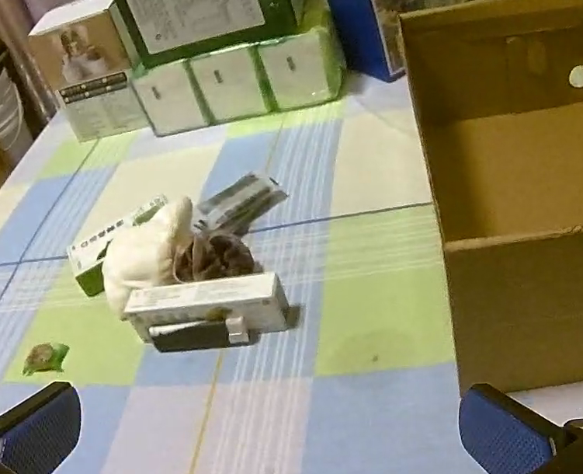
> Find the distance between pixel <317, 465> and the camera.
That's 34.4 cm.
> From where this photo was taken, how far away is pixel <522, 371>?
Roughly 32.7 cm.
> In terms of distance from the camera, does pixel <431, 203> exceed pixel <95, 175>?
No
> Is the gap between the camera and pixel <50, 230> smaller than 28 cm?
No
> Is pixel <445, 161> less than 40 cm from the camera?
No
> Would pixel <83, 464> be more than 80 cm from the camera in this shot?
No
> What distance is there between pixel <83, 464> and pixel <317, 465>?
They're about 17.6 cm apart.
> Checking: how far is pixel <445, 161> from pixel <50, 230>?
About 45.5 cm.
